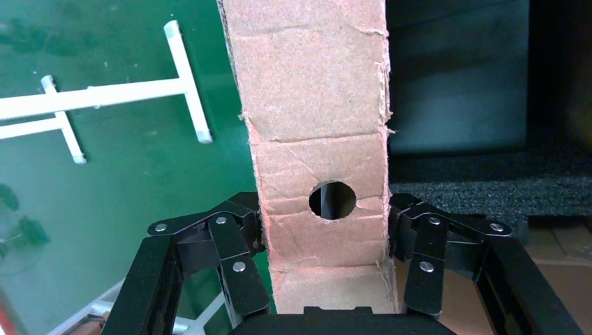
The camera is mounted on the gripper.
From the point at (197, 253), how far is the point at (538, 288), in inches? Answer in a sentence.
The distance separating the point at (197, 253) and the point at (538, 288) is roughly 4.3 in.
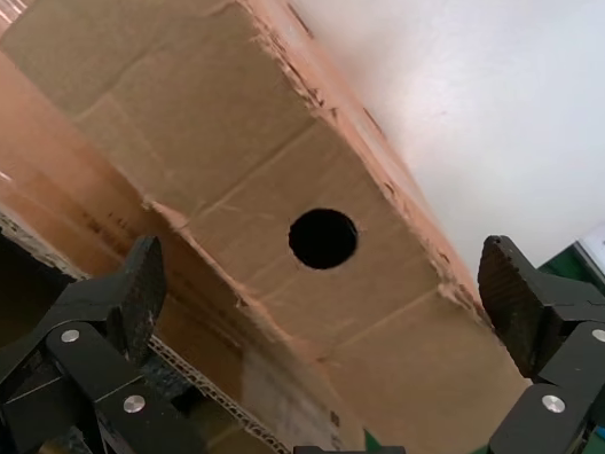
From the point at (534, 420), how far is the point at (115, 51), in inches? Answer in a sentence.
The distance separating the point at (534, 420) and the point at (115, 51) is roughly 4.3 in.
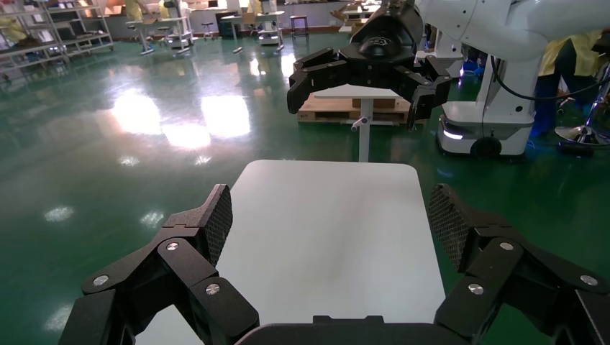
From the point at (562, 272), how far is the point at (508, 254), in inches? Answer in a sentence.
The distance separating the point at (562, 272) and the point at (508, 254) is roughly 0.5 in.
